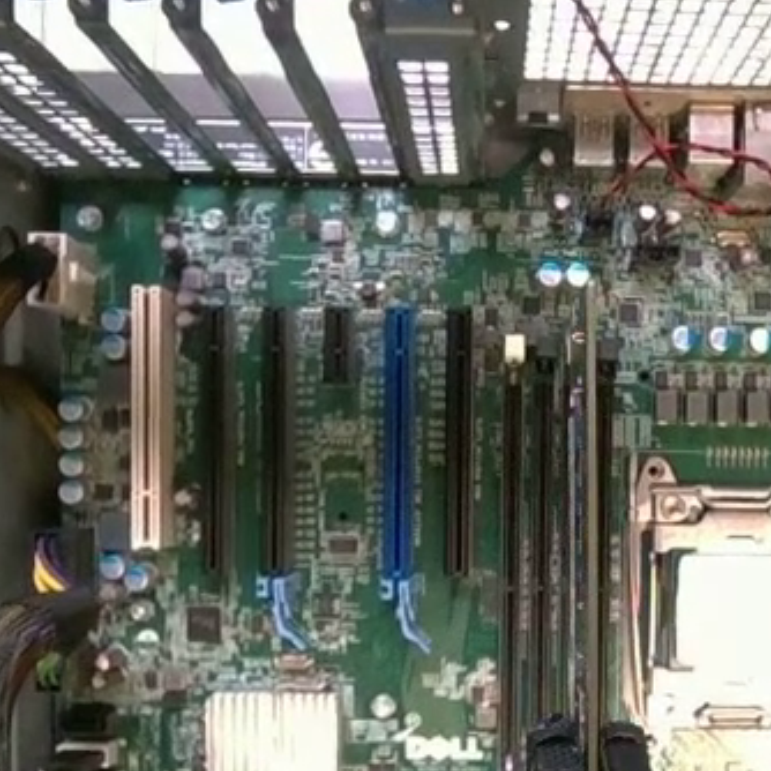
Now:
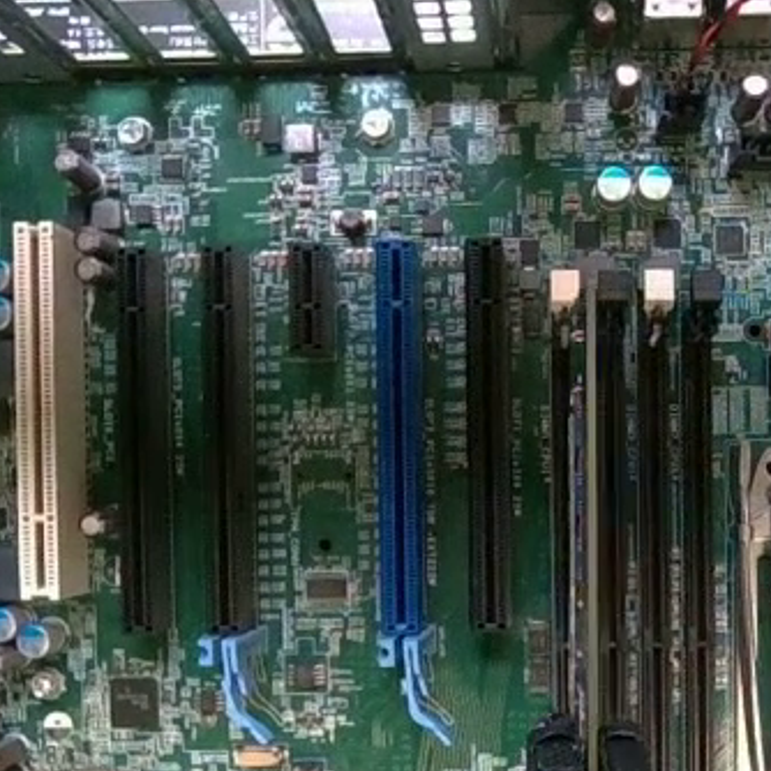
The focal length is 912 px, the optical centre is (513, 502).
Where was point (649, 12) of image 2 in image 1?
[577, 160]
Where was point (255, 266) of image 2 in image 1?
[298, 319]
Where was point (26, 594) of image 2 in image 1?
[135, 545]
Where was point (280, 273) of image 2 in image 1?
[316, 325]
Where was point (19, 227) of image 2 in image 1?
[136, 288]
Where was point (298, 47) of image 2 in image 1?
[332, 164]
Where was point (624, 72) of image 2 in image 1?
[560, 199]
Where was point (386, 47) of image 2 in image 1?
[394, 168]
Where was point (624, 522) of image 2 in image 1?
[551, 505]
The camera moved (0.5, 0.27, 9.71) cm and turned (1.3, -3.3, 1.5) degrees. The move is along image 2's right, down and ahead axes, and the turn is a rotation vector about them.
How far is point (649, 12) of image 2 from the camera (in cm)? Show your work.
Match in image 1: (577, 160)
Lens distortion: small
Without the rotation = (577, 160) rotated by (-1.3, 3.3, -1.5) degrees = (621, 179)
Shift in y = 179 - 12 = 167 px
Pixels from centre = 179 - 502 = -323 px
Depth = (focal length * move down - pixels from centre * move ahead) / shift = (912 * 0.27 - (-323) * 9.71) / 167 = (246.24 - (-3136.33)) / 167 = 3382.57 / 167 = 20.3 cm
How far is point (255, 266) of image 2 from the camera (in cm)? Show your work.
Match in image 1: (298, 319)
Lens distortion: small
Without the rotation = (298, 319) rotated by (-1.3, 3.3, -1.5) degrees = (349, 347)
Shift in x = 349 - 255 = 94 px
Pixels from centre = 349 - 513 = -164 px
Depth = (focal length * move right - pixels from centre * move ahead) / shift = (912 * 0.5 - (-164) * 9.71) / 94 = (456 - (-1592.44)) / 94 = 2048.44 / 94 = 21.8 cm
